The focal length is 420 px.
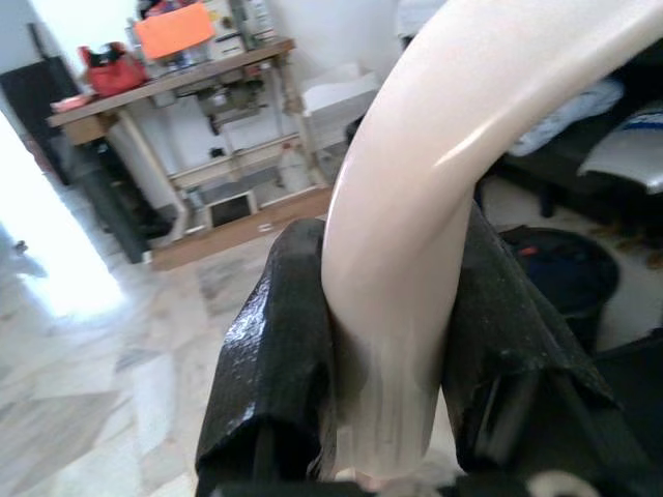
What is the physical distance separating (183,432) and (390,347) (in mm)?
1145

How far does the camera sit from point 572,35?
0.223 ft

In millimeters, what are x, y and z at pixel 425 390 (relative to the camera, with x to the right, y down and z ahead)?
(16, 26, 74)

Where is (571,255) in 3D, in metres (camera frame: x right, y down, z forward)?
(0.484, 0.025, 0.850)

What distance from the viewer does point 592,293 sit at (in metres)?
0.800

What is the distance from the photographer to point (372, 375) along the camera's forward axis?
0.069 m

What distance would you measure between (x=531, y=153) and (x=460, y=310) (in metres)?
0.943

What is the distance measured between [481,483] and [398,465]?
0.70 inches

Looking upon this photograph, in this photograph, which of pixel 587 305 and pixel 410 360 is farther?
pixel 587 305

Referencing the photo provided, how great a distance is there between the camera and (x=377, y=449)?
8.4cm

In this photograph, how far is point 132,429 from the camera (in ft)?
3.593

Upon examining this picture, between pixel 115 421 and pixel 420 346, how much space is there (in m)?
1.309

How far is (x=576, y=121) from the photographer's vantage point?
0.873 meters

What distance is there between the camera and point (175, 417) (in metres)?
1.089

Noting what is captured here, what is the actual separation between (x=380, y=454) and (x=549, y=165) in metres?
0.914

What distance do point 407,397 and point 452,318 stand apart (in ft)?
0.058

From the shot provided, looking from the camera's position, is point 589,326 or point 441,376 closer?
point 441,376

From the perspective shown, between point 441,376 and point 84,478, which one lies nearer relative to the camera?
point 441,376

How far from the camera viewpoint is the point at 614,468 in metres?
0.073

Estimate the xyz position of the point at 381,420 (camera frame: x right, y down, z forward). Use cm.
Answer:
(0.9, 3.3, 7.7)

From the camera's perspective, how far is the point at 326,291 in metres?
0.065
